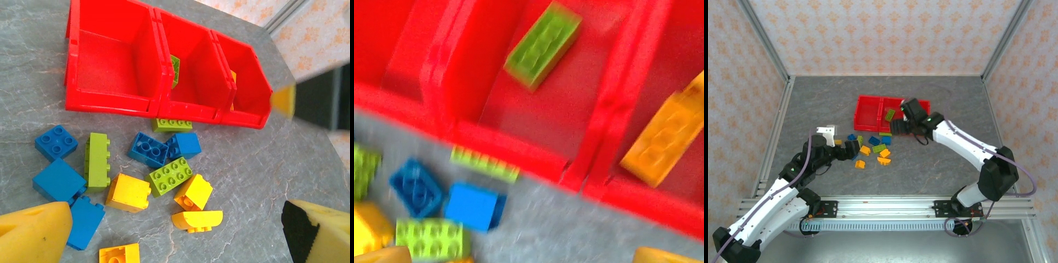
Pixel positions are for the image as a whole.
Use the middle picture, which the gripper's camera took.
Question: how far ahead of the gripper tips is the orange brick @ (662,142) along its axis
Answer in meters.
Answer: 0.117 m ahead.

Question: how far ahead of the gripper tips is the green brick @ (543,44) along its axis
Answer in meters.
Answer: 0.183 m ahead.

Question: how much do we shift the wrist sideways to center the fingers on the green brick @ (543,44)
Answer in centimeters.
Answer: Should be 1.8 cm right.

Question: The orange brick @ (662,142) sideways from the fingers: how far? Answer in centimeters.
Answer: About 10.4 cm right, I think.

